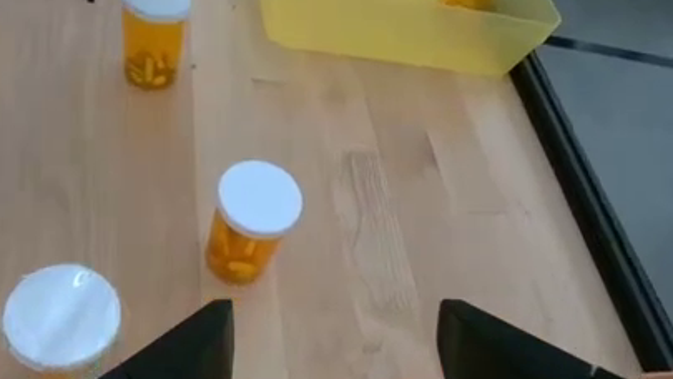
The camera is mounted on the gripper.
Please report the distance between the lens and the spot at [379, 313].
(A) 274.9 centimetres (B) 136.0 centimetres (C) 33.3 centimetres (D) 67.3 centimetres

C

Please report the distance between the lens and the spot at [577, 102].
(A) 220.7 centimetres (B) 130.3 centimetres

A

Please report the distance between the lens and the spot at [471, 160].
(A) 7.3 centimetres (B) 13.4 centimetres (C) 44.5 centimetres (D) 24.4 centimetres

C

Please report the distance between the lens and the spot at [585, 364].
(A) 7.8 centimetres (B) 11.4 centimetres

A

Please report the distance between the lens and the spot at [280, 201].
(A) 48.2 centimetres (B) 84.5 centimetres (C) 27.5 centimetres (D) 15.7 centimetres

C

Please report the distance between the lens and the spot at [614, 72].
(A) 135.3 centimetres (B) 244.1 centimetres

B

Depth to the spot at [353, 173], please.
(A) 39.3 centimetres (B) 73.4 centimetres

A

